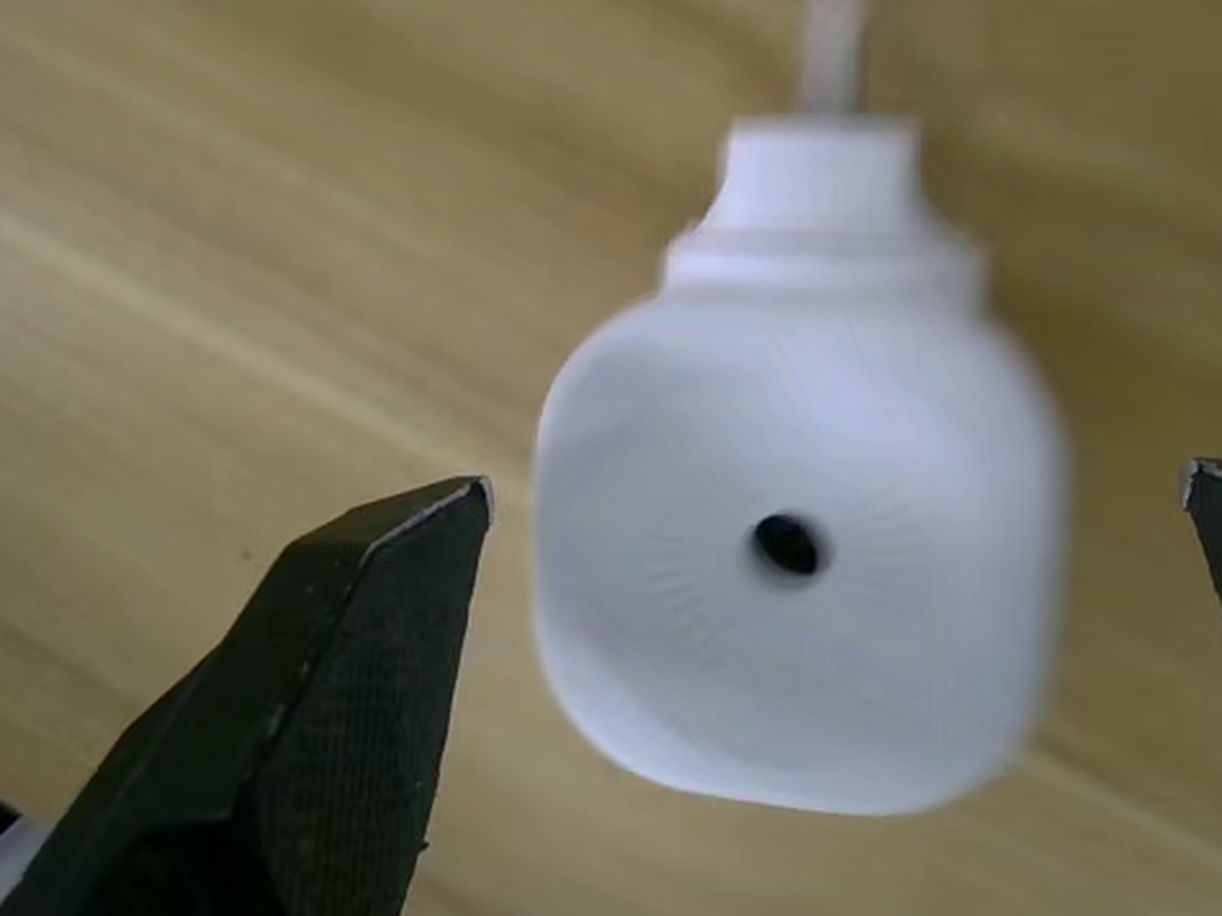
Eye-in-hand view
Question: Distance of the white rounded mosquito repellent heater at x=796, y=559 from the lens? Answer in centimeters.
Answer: Roughly 9cm.

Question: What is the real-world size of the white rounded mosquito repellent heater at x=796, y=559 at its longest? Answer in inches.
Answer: Roughly 3in.

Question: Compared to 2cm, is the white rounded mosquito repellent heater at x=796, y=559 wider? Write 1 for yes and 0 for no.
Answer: 1

